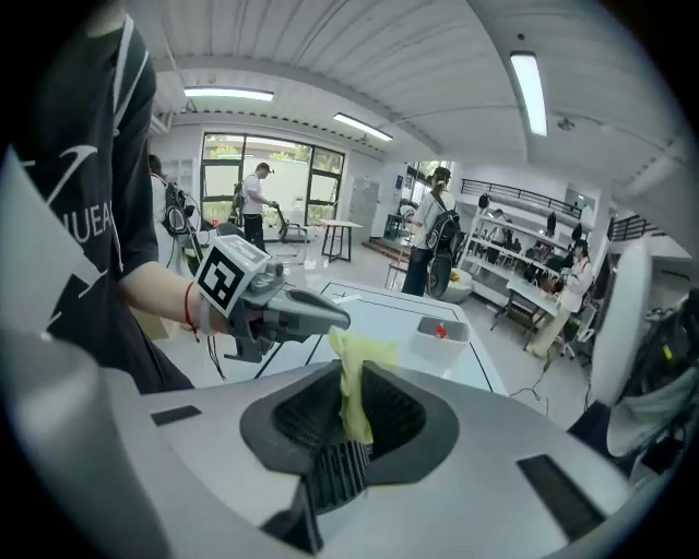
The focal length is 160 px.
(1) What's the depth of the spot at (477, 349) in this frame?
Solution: That's 0.40 m.
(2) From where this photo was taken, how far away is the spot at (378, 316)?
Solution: Maybe 0.51 m.
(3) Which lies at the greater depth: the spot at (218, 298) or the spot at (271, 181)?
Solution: The spot at (271, 181), by depth.
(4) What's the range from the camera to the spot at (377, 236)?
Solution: Its depth is about 5.09 m.
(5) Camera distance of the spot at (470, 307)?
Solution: 2.28 m, roughly.
